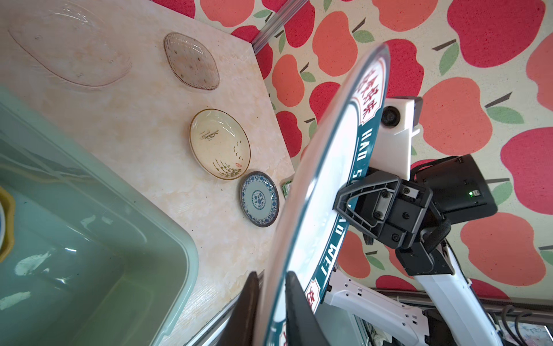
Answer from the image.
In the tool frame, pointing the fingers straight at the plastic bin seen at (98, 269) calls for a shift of 10.2 in left and 6.7 in down.
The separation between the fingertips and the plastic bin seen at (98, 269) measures 13.4 in.
